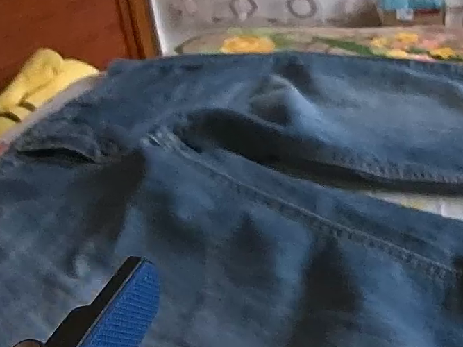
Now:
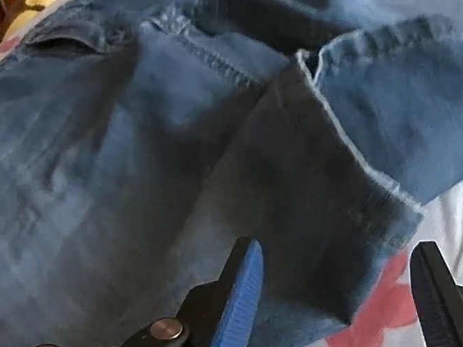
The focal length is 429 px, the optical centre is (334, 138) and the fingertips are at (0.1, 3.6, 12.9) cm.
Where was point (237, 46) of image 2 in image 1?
[222, 158]
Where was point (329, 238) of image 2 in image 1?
[312, 300]
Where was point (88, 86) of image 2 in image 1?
[94, 190]
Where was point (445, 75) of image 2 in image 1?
[386, 170]
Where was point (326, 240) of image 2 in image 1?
[310, 302]
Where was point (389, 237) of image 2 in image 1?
[361, 295]
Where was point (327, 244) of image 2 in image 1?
[311, 305]
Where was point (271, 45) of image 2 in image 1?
[248, 157]
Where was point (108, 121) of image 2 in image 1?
[123, 218]
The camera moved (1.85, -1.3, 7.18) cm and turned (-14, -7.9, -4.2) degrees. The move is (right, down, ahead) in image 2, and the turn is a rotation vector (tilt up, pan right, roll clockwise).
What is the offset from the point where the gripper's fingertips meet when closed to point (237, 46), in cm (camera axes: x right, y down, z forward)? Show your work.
In image 1: (222, 158)
Lens distortion: small
With the camera's turn undone = (222, 158) rotated by (14, 7.9, 4.2) degrees = (285, 47)
Parallax in x = 285 - 237 = 48 px
Pixels from centre = 285 - 334 = -49 px
Depth = (focal length * move right - pixels from centre * move ahead) / parallax = (429 * 1.85 - (-49) * 7.18) / 48 = (793.65 - (-351.82)) / 48 = 1145.47 / 48 = 23.9 cm
Right of the camera ≈ -5.6 cm
Down from the camera ≈ -5.4 cm
From the fingertips = (right, down, depth) - fingertips = (-5.6, -5.4, 23.9) - (0.1, 3.6, 12.9) = (-5.7, -9.0, 11.0) cm
If I closed now, would that point be between the fingertips? no
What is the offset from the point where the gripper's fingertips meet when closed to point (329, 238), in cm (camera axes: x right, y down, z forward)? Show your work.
In image 1: (312, 300)
Lens distortion: too large to triangulate
Depth by eye ≈ 15.3 cm
Right of the camera = (x - centre x) * depth / focal length = (329 - 334) * 15.3 / 429 = -0.2 cm
Down from the camera = (y - centre y) * depth / focal length = (238 - 138) * 15.3 / 429 = 3.6 cm
From the fingertips = (right, down, depth) - fingertips = (-0.2, 3.6, 15.3) - (0.1, 3.6, 12.9) = (-0.3, 0.0, 2.4) cm
If I closed now, would that point be between the fingertips? no
